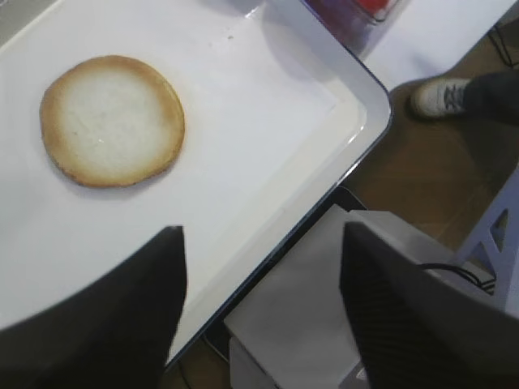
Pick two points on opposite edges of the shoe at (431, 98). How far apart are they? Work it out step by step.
Real size ~ 15.8 cm
Edge pixels: (409, 98), (463, 98)
Apparent size = 463 - 409 = 54 px
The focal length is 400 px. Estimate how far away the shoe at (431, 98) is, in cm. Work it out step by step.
Depth = focal length * real size / apparent size = 400 * 15.8 / 54 = 117.0 cm
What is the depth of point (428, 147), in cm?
125.0
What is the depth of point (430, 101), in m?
1.189
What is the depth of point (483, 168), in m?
1.277
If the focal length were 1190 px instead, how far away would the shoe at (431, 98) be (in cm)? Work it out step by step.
Depth = focal length * real size / apparent size = 1190 * 15.8 / 54 = 348.2 cm
